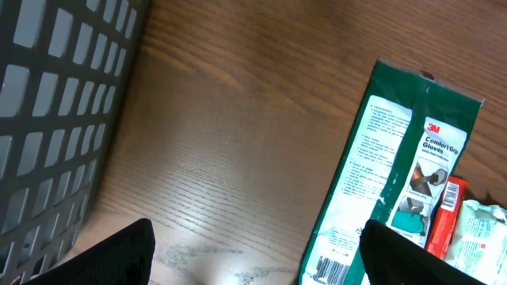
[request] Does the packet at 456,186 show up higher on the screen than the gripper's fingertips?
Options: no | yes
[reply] yes
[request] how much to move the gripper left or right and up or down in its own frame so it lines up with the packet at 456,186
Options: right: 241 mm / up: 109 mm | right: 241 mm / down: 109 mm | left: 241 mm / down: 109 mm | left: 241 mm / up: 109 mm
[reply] right: 241 mm / down: 109 mm
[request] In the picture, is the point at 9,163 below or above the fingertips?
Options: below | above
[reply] above
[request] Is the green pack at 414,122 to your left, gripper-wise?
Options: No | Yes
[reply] No
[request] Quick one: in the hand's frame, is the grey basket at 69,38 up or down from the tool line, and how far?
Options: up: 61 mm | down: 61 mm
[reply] up: 61 mm
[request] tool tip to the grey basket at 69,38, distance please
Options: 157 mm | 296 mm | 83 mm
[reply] 157 mm
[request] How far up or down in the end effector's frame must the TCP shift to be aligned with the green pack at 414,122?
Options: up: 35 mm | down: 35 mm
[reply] down: 35 mm
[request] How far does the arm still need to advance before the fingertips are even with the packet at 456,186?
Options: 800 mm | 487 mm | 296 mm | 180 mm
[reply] 180 mm
